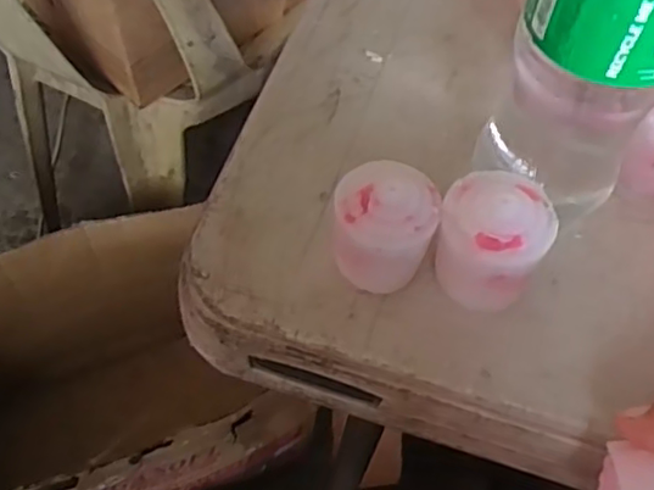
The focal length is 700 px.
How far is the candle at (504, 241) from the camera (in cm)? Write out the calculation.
Opposite edges: (494, 171), (494, 311)
True size ≈ 5.2 cm
Size in the image = 311 - 171 = 140 px
Depth = focal length * true size / size in the image = 700 * 5.2 / 140 = 26.0 cm
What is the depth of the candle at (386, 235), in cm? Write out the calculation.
Opposite edges: (386, 160), (386, 294)
True size ≈ 5.0 cm
Size in the image = 294 - 160 = 134 px
Depth = focal length * true size / size in the image = 700 * 5.0 / 134 = 26.1 cm
